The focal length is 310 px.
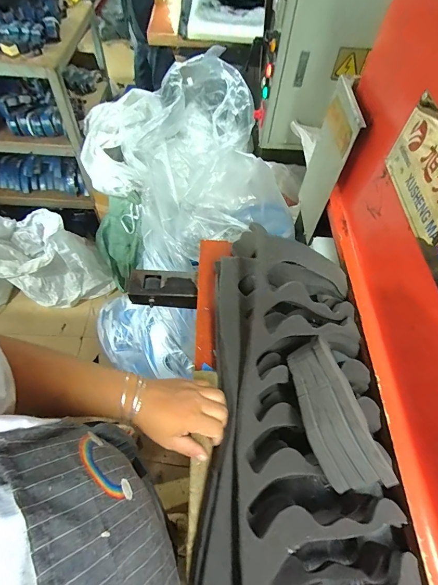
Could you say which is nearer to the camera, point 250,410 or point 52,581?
point 52,581

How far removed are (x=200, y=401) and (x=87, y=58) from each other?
8.155ft

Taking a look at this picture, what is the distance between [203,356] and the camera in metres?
0.54

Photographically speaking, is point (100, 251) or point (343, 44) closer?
point (343, 44)

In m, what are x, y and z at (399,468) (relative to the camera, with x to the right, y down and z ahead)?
(0.234, 0.229, 0.392)

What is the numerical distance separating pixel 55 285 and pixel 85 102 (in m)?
0.86

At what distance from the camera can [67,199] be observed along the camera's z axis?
1474 mm

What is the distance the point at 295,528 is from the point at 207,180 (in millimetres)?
708

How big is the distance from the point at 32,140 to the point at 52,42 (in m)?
0.33

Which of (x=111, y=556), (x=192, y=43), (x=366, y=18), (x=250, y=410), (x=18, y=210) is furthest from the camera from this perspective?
(x=18, y=210)

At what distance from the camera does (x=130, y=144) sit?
120.3cm

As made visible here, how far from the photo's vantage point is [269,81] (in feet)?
3.30

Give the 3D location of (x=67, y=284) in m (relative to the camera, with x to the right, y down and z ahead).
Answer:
(-0.758, -0.035, 1.561)

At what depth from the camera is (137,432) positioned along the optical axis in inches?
48.06

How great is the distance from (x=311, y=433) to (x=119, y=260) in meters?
1.37

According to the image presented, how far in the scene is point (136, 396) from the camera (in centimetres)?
38.6

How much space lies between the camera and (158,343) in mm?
1018

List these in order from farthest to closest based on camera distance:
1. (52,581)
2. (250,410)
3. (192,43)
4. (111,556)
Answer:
(192,43)
(250,410)
(111,556)
(52,581)

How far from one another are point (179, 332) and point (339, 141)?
22.94 inches

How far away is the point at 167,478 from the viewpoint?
3.904 ft

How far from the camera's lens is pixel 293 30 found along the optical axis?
872 millimetres

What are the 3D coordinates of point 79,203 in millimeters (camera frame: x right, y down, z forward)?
(-634, -401, 1438)

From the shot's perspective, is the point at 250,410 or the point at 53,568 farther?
the point at 250,410
